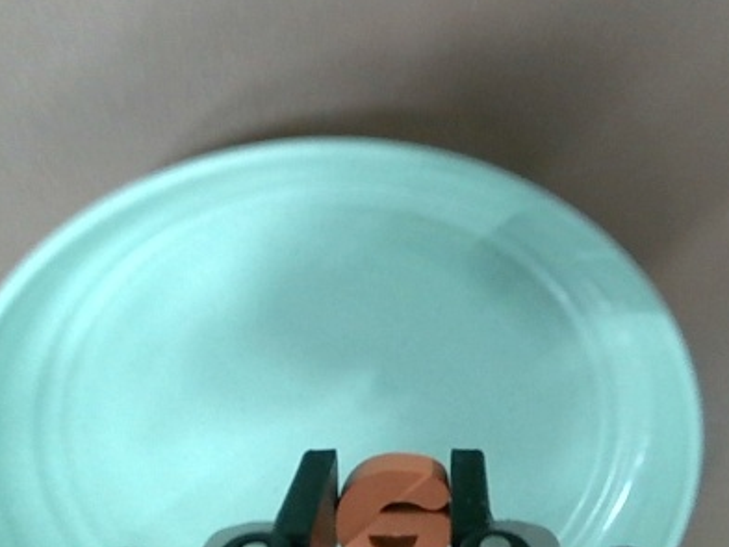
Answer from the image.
[request] Can you estimate how far the surface at column 564, row 466 is from the surface at column 284, row 308? Answer in cm. Number only.
[reply] 9.3
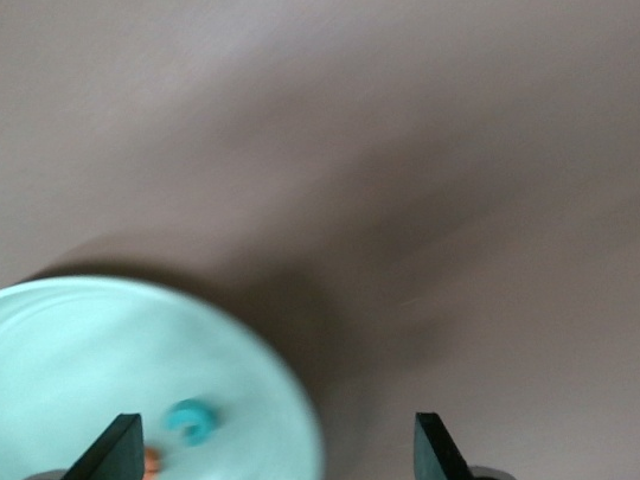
[request] Can you estimate how far the surface at column 299, row 429 is from the surface at column 455, row 89? Answer in cm. Number only.
[reply] 16.7
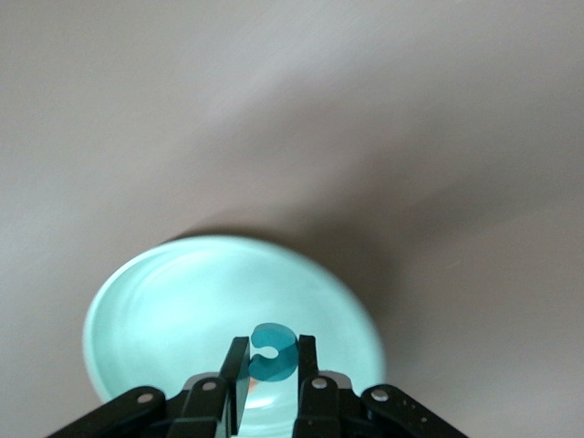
[request] Can you estimate how far the surface at column 331, row 98 is from the surface at column 515, row 413? Answer in cm. Number only.
[reply] 25.7
